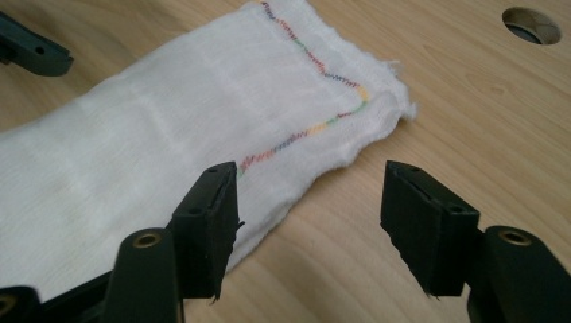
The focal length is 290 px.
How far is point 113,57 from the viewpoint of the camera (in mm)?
198

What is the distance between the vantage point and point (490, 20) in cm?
25.3

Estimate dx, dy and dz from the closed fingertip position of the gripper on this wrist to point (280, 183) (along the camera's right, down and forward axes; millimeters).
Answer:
(-11, 6, 48)

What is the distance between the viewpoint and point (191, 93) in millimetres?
177

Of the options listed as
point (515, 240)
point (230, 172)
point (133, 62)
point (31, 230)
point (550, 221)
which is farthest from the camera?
point (133, 62)

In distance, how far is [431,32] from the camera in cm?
23.9

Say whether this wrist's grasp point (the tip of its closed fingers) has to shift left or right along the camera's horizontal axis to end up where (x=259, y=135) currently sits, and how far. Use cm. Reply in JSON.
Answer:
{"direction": "left", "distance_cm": 2.4}

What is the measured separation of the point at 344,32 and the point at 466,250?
0.200m

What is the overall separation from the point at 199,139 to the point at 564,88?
267 millimetres

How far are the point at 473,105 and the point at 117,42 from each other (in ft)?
0.832

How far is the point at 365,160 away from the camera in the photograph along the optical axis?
175mm

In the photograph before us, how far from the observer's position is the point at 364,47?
8.78 inches

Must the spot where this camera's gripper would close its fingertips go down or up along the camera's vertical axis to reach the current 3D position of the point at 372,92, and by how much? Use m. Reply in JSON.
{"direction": "up", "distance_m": 0.052}

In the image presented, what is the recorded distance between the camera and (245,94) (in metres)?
0.181

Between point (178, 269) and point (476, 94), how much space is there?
0.749 ft

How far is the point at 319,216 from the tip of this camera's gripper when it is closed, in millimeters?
50

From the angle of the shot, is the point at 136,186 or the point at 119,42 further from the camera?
the point at 119,42

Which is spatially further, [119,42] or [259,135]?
[119,42]

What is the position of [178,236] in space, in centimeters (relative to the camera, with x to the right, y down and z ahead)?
(-2.5, 1.8, 6.9)

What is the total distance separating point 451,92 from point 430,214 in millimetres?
169

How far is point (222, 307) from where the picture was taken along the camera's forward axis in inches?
5.20

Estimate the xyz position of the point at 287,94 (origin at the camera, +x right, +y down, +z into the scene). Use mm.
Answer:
(2, -42, 186)

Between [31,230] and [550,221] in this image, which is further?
[550,221]

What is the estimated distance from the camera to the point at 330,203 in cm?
16.0

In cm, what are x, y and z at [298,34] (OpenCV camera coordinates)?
(0.9, -9.0, 20.7)

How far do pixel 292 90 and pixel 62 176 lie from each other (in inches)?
5.39

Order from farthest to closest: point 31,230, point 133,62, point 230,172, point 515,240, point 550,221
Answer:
point 133,62, point 550,221, point 31,230, point 230,172, point 515,240
